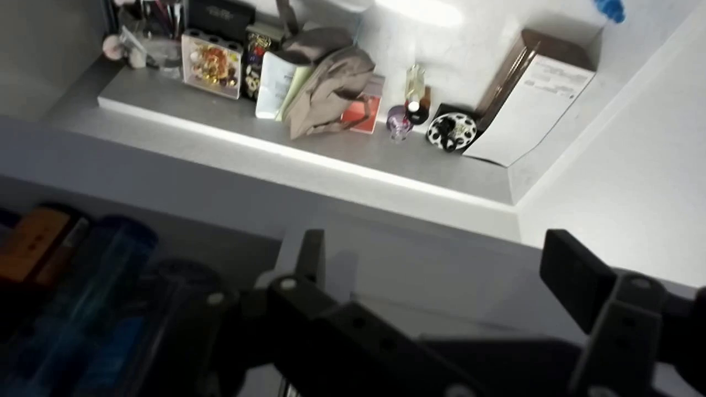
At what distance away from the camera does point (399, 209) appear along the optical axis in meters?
0.791

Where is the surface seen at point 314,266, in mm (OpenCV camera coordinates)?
(-13, 21, 128)

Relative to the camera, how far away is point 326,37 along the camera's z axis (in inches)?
26.13

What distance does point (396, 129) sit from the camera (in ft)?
2.760

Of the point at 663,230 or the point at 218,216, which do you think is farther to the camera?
the point at 663,230

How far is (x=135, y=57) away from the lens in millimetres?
781

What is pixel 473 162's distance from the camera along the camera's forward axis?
2.968 feet

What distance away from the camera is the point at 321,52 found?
0.644 metres

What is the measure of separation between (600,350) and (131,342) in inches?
12.95

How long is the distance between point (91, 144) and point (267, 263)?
171 millimetres

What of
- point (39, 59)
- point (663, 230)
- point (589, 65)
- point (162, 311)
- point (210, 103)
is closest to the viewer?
point (162, 311)

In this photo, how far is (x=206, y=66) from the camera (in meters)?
0.776

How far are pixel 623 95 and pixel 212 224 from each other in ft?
2.064

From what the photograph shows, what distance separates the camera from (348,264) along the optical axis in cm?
30.1

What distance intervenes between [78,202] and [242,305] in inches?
10.54

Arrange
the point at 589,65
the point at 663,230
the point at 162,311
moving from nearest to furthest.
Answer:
the point at 162,311 → the point at 663,230 → the point at 589,65

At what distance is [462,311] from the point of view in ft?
0.995

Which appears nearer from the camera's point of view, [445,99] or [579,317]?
[579,317]

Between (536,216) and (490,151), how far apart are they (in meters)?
0.169

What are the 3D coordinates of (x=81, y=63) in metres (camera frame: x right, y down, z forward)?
(-0.494, -0.245, 0.728)

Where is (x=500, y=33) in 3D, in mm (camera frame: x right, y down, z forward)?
(258, -296, 721)

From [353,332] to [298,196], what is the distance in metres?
0.270
